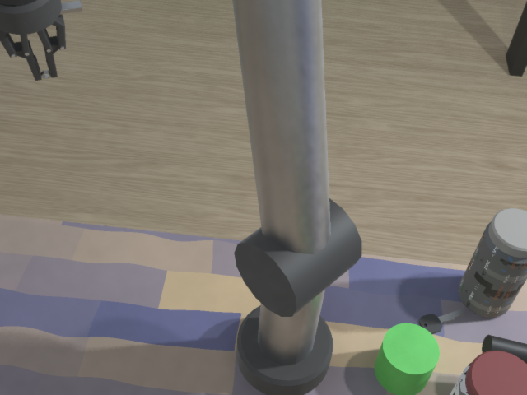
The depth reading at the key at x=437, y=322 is 778 millimetres.
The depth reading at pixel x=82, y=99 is 1907 millimetres.
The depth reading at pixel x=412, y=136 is 1882 millimetres.
